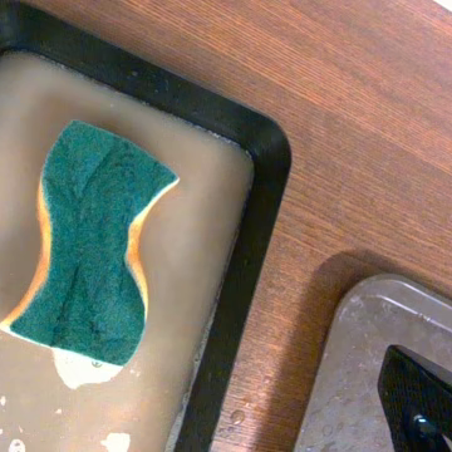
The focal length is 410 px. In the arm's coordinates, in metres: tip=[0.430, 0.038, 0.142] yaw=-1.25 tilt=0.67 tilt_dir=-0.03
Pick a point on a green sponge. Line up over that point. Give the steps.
Green sponge: at (94, 245)
Going straight down, the gripper lands at: (117, 331)
Gap right in the picture ≈ -0.013 m
Gap up in the picture ≈ 0.043 m
Picture right, in the arm's axes = (cos(yaw), sin(yaw)) = (cos(-1.25), sin(-1.25)) = (0.315, -0.949)
Picture up, in the arm's axes = (-sin(yaw), cos(yaw)) = (0.949, 0.315)
Move = gap right × picture right + gap up × picture up = -0.013 × (0.315, -0.949) + 0.043 × (0.949, 0.315) = (0.037, 0.026) m
New position = tip + move = (0.430, 0.038) + (0.037, 0.026) = (0.467, 0.064) m
Distance to move = √(0.037² + 0.026²) = 0.045 m
Lined up before the move (within 0.02 m)? 0.045 ≥ 0.02, so no
